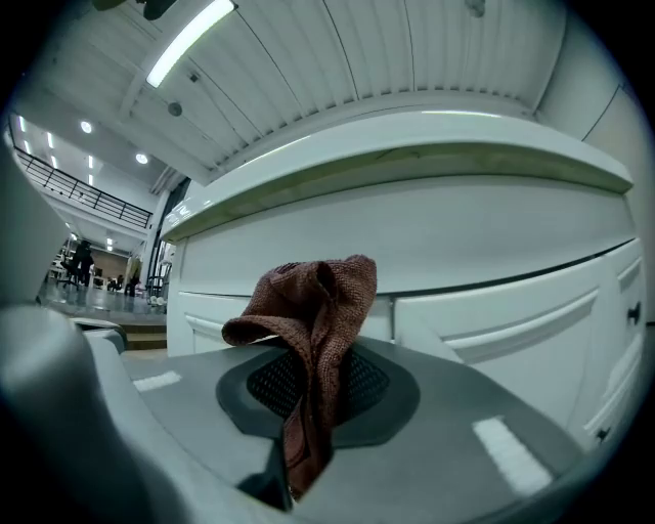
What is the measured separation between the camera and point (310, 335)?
83 mm

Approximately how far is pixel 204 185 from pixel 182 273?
3.373 m

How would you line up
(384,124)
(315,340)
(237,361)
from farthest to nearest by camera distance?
(384,124)
(315,340)
(237,361)

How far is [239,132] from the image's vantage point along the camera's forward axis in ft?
5.689

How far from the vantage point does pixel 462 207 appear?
0.098 metres

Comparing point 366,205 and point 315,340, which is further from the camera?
point 366,205

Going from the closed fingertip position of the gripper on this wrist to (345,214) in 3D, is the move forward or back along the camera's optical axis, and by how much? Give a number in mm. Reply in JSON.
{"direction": "forward", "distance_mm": 23}

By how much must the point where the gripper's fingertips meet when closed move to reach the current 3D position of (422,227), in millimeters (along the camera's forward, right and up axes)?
(0, 81, 76)

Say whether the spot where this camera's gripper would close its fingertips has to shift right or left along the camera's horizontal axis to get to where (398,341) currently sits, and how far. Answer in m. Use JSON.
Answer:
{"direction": "right", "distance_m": 0.058}

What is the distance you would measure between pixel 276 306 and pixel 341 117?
7.262 feet

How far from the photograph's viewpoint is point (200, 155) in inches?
76.24

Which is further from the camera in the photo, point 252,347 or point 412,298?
point 412,298

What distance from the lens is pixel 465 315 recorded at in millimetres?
83

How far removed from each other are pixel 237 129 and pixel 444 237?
9.148 feet

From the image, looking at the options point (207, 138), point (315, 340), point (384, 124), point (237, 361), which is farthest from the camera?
point (207, 138)

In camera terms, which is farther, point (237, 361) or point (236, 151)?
point (236, 151)

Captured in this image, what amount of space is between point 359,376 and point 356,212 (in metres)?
0.116

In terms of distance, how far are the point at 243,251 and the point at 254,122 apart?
2.537 m

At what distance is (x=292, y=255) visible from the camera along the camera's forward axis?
13.7cm

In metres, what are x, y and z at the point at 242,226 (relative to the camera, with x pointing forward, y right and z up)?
(0.169, -0.100, 0.036)

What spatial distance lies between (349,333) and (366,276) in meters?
0.034

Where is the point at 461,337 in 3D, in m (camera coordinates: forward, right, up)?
(0.081, 0.094, -0.056)

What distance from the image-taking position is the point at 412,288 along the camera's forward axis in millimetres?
101

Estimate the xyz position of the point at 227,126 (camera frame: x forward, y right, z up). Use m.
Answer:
(1.588, -1.413, 1.877)

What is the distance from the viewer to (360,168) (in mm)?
113

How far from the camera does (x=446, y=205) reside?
103 mm

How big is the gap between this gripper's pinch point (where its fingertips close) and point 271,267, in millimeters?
71
